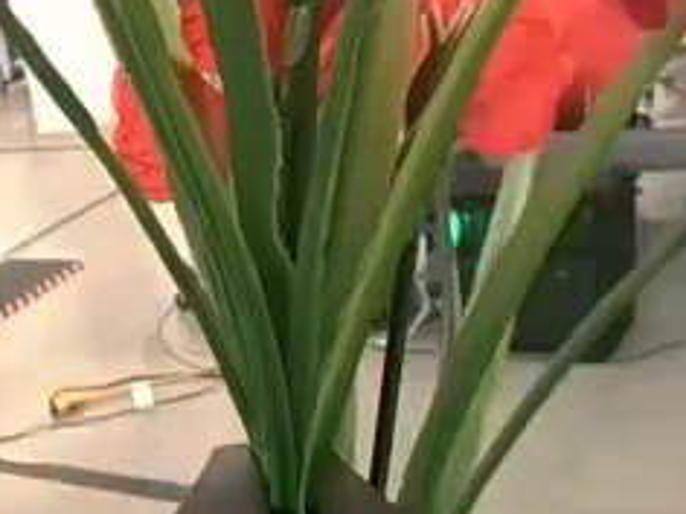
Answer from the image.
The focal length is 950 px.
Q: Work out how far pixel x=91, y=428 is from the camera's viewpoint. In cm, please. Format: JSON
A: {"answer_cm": 261.4}
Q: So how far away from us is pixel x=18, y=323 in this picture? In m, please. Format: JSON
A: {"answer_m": 3.415}
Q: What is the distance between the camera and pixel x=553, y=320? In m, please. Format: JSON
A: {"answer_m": 2.765}
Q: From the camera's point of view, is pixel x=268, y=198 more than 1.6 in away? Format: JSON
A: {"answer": true}
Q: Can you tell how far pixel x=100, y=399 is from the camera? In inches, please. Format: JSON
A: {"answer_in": 109.7}
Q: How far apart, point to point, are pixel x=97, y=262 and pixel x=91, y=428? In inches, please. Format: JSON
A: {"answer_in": 58.9}
